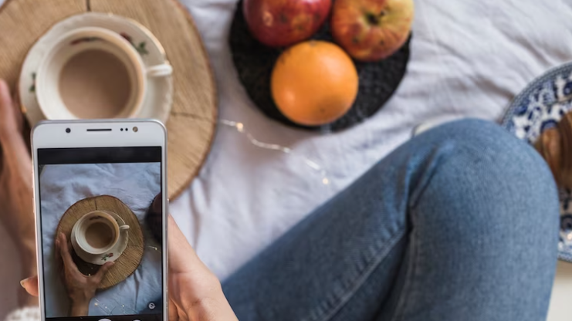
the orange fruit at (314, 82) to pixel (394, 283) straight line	18.5 cm
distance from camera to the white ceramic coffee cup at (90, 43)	67.4 cm
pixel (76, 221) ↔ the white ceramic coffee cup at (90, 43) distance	22.3 cm
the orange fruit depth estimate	68.2 cm
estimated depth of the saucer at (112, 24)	67.3 cm
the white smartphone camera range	51.3 cm
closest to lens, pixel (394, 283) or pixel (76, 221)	pixel (76, 221)
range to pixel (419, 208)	66.5 cm
